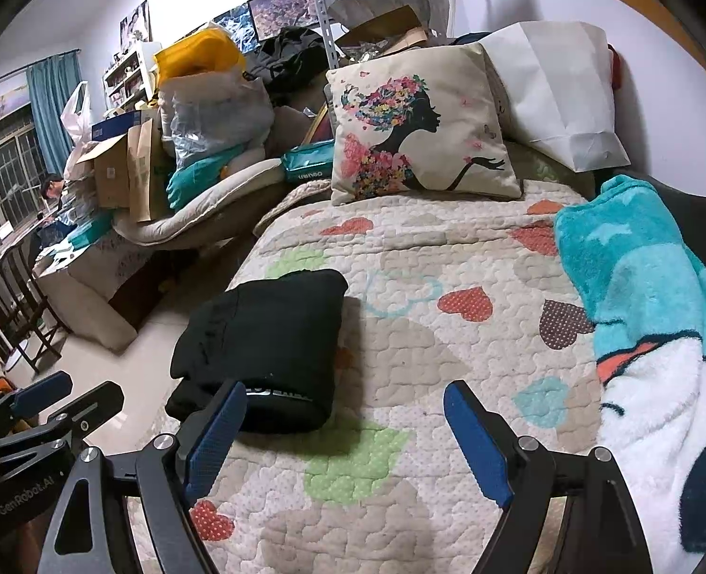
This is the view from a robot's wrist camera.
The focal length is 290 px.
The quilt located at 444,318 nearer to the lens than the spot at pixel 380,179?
Yes.
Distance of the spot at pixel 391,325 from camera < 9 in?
No.
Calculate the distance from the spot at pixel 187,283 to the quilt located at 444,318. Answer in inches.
Taking depth into account, the spot at pixel 187,283 and the quilt located at 444,318 are 50.3 in apart.
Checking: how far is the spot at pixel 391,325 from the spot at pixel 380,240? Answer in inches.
A string stretched from the spot at pixel 391,325 to the spot at pixel 380,240 would measure 6.4 in.
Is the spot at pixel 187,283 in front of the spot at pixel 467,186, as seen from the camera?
No.
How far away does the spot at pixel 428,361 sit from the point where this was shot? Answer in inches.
The camera depth at the spot at pixel 428,361 is 10.4 in.
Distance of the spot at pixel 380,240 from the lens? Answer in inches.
The camera sees the spot at pixel 380,240 at a depth of 16.9 in.
